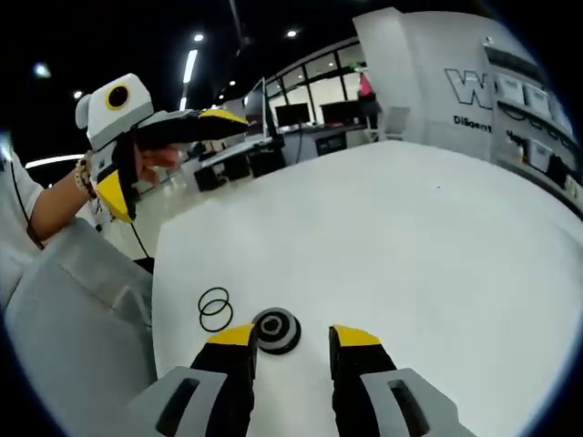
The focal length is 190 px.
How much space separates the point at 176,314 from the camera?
7.64 inches

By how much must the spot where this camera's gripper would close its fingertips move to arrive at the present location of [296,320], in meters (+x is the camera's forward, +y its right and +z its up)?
(0.035, -0.002, -0.017)

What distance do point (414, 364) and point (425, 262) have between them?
0.13 m

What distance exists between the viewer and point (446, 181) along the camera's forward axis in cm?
36.5

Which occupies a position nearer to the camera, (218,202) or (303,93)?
(218,202)

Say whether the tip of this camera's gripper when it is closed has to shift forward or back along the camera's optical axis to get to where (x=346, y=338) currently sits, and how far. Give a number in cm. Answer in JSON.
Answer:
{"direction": "back", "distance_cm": 4.2}

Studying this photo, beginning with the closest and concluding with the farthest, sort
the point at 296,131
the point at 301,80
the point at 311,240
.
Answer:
the point at 311,240 < the point at 296,131 < the point at 301,80

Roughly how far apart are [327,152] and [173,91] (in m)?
3.73

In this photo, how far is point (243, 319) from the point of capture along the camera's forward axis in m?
0.18

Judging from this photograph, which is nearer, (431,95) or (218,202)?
(218,202)

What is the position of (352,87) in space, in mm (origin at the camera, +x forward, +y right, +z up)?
(2543, 1024, 2504)

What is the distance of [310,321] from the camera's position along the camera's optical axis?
0.17m

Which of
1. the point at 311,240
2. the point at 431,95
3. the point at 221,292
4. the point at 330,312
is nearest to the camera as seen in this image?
the point at 330,312

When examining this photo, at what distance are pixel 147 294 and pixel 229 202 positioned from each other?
1.010 feet

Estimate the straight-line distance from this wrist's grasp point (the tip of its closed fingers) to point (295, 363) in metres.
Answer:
0.05

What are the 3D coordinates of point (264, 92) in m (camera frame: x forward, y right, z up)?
(0.526, -0.100, 0.475)

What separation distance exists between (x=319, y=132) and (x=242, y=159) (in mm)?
2016

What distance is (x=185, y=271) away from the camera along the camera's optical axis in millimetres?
266

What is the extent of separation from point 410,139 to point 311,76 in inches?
108.20

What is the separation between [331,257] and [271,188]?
32.0cm

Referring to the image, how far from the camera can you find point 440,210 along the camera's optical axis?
0.27 metres

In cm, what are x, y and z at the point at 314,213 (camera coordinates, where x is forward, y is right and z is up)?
(34.0, 3.7, 3.3)

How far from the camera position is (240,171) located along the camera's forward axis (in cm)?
359.8

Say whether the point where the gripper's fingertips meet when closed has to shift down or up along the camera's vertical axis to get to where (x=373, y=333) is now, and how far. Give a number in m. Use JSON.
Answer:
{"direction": "down", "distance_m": 0.028}

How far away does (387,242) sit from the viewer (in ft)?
0.78

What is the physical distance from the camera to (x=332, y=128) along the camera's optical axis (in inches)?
78.77
